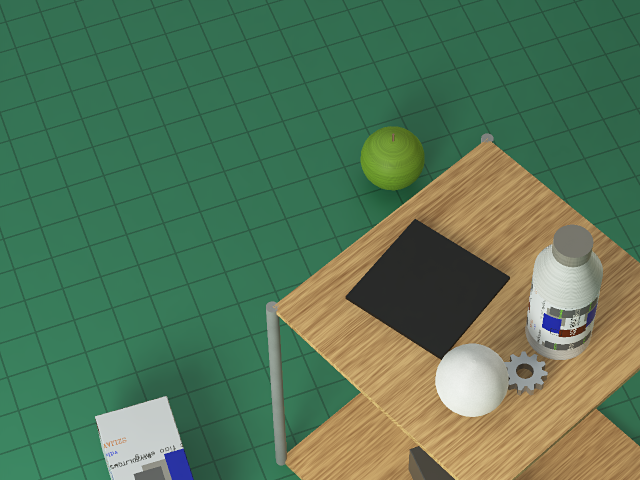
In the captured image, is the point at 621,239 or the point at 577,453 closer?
the point at 577,453

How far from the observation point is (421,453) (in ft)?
5.941

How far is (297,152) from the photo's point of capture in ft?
6.749

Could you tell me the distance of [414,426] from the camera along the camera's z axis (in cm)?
157.7

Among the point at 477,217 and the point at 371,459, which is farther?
the point at 371,459

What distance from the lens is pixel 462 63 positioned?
6.952 feet

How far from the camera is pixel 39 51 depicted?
7.005 ft

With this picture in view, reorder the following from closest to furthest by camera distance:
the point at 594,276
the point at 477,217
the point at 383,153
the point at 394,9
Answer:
the point at 594,276, the point at 477,217, the point at 383,153, the point at 394,9

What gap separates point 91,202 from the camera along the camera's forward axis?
2.026 m

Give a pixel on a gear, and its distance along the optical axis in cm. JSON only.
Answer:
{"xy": [529, 365], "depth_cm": 159.8}

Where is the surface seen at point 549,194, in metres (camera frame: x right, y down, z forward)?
(0.193, -0.038, 1.698)

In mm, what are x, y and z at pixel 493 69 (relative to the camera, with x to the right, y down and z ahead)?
(182, -178, 2114)

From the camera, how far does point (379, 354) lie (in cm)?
161.3

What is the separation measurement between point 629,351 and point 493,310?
11.4cm

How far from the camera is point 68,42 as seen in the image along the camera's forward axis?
214.2 cm

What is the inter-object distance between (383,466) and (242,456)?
5.14 inches

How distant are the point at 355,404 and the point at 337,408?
1.8 centimetres

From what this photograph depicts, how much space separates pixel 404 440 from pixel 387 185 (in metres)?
0.275

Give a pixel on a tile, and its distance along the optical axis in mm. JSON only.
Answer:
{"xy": [428, 288], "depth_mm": 1643}
